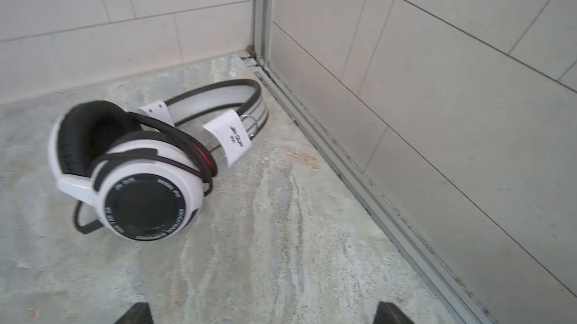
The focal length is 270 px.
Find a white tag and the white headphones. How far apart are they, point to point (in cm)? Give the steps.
White tag: at (228, 128), depth ≈ 26.1 cm
White headphones: at (134, 171), depth ≈ 22.4 cm
Difference in the image plane ≈ 8.2 cm
Depth difference = 26.1 - 22.4 = 3.7 cm
Distance = √(difference in the image plane² + depth difference²) = √(8.2² + 3.7²) = 9.0 cm
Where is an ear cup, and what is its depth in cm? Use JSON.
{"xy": [96, 123], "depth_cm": 25.6}
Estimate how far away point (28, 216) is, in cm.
29.5
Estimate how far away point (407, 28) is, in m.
0.285
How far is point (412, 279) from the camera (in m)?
0.274
